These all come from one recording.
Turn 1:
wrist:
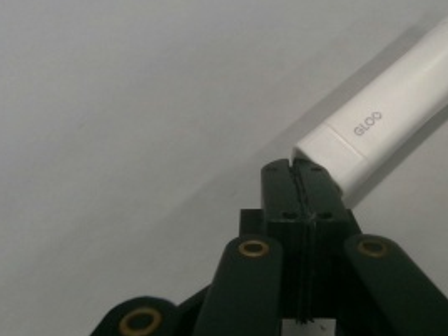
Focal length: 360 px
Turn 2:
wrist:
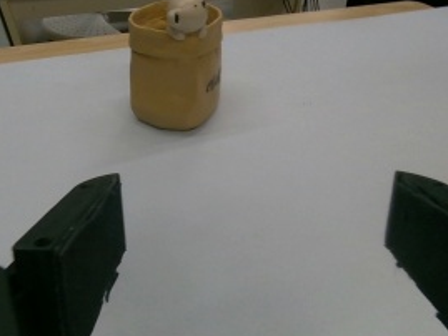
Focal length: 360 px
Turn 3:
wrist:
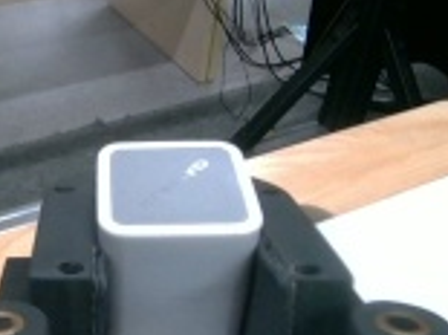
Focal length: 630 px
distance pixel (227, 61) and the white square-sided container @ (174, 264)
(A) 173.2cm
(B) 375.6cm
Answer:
(A)
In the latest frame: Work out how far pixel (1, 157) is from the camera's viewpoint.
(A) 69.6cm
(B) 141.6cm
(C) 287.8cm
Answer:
(B)
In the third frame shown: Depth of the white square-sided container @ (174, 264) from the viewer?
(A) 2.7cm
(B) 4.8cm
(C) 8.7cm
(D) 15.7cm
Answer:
(C)
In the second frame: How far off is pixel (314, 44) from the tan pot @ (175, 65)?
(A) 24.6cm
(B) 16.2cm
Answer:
(A)
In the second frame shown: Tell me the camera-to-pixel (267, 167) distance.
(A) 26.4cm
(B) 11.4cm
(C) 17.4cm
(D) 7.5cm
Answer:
(A)
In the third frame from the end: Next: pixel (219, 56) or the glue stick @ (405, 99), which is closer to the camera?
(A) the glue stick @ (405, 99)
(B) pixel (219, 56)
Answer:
(A)
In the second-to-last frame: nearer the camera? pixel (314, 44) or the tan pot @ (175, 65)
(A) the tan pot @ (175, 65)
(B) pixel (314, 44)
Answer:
(A)
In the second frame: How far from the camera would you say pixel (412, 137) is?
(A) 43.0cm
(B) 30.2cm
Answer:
(B)
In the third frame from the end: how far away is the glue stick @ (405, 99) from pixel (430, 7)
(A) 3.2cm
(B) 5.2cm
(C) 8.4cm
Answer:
(C)
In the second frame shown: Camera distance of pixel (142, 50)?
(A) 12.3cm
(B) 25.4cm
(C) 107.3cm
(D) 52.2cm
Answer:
(B)
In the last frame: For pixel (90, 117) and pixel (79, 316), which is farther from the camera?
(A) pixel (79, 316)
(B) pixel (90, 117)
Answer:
(B)
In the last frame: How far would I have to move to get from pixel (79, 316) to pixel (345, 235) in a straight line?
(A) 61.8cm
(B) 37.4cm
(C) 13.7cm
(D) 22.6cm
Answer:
(B)
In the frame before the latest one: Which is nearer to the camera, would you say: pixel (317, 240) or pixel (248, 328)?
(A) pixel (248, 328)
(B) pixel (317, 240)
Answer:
(A)
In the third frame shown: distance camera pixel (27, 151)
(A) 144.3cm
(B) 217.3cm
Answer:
(A)
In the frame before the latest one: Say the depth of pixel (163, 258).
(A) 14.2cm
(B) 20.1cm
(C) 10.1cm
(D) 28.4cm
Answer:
(B)
